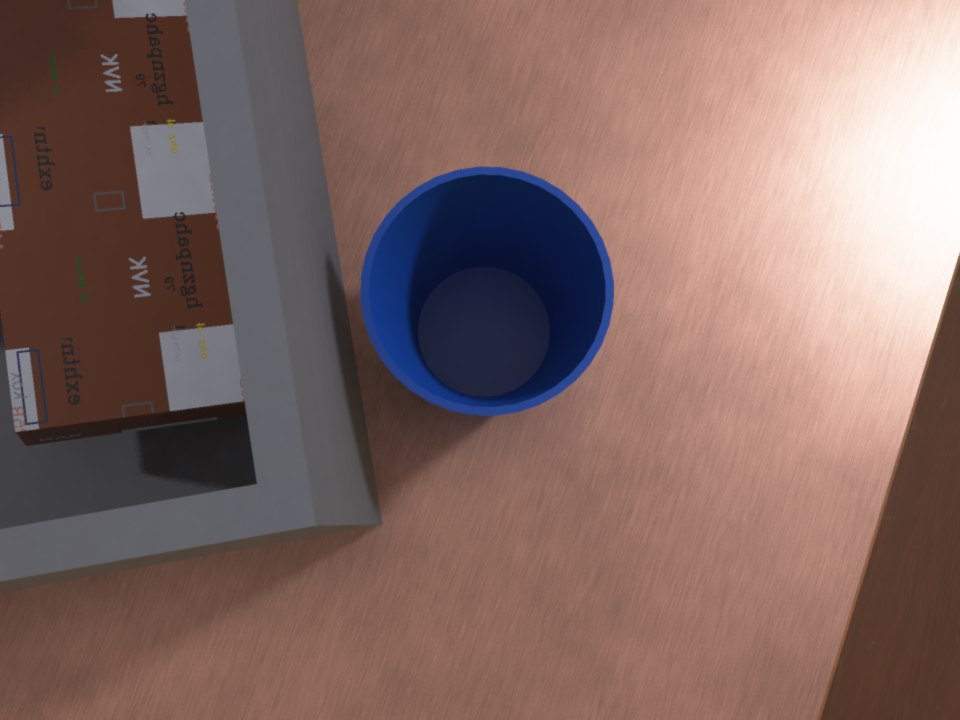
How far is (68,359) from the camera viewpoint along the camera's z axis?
441mm

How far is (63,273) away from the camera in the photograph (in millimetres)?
447

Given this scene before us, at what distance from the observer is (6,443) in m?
0.49

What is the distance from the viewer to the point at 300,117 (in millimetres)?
436

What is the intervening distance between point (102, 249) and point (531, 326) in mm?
179

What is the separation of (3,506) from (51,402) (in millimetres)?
82

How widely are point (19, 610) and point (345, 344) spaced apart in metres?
0.18

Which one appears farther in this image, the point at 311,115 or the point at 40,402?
the point at 311,115

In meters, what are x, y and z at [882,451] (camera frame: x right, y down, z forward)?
(0.173, 0.039, 0.502)

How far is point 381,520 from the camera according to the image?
493mm

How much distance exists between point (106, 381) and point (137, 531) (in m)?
0.18

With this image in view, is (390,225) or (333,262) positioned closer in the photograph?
(390,225)

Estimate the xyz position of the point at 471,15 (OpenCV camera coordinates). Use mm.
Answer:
(-4, -156, 527)

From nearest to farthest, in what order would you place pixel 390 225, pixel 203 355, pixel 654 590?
pixel 390 225, pixel 203 355, pixel 654 590

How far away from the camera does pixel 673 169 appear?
0.52 m

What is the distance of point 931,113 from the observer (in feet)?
1.72

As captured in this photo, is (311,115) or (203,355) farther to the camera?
(311,115)

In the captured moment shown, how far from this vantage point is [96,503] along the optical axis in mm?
492

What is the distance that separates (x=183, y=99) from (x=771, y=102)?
256mm

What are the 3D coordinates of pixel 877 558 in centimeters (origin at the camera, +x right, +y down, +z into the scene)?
(45.1, 22.5, 132.1)

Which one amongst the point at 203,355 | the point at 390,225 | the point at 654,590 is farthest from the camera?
the point at 654,590

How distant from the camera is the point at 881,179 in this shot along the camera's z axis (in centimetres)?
51.8

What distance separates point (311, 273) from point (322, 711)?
8.11 inches
